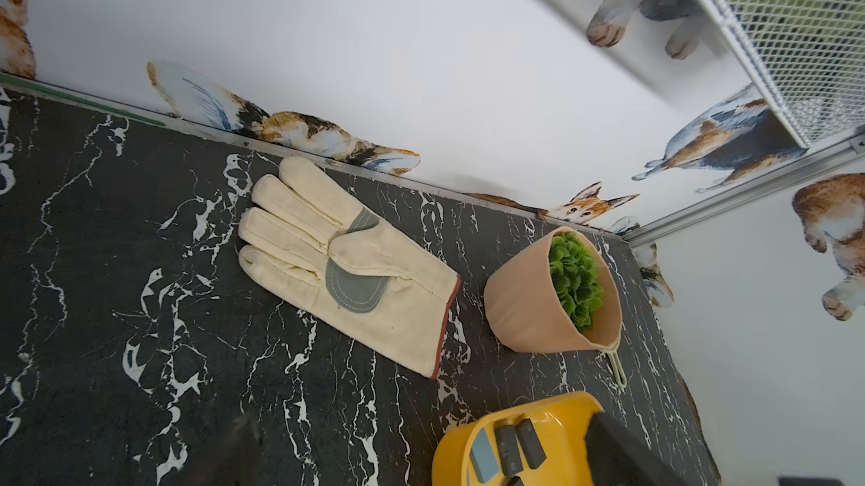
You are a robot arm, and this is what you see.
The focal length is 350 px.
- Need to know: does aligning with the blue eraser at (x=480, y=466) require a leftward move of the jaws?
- no
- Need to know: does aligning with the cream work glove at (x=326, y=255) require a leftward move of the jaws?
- yes
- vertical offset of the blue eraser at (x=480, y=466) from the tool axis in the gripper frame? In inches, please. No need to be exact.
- 11 inches down
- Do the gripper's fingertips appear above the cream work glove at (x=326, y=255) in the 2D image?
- no
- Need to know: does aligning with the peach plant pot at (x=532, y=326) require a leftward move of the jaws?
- no
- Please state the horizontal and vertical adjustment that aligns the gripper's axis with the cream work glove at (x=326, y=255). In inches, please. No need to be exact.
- 4 inches left, 3 inches down
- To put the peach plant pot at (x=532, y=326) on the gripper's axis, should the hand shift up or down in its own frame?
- down
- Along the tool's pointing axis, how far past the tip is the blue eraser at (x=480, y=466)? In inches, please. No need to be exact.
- 6 inches
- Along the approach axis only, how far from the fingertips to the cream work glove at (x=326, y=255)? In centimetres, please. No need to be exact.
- 24 centimetres
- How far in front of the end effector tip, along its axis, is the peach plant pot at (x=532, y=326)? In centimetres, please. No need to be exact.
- 23 centimetres
